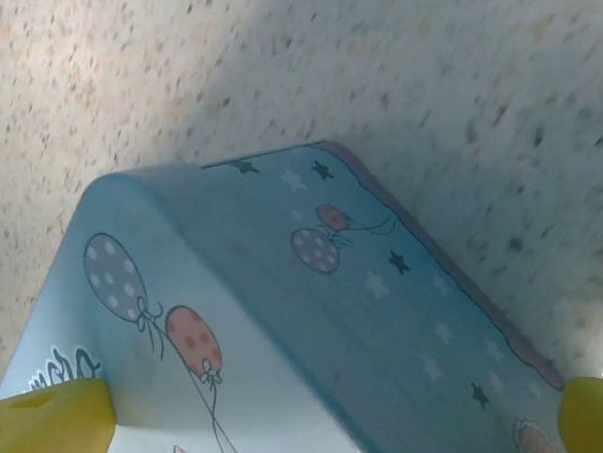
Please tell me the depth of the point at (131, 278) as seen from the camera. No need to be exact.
3 inches

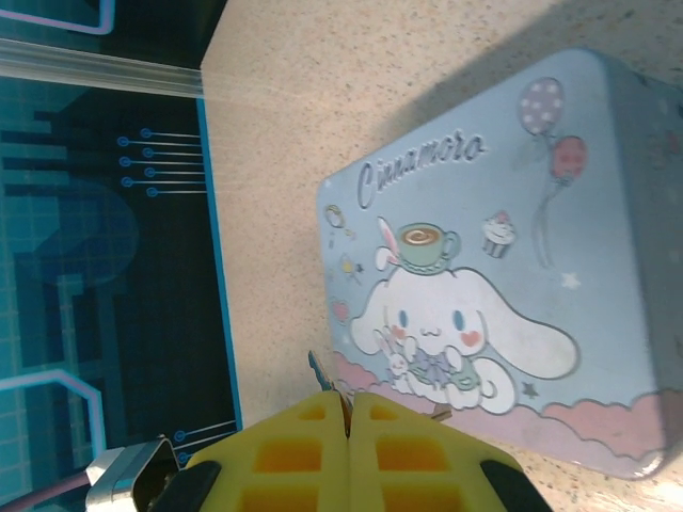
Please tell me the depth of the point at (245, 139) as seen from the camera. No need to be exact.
22 inches

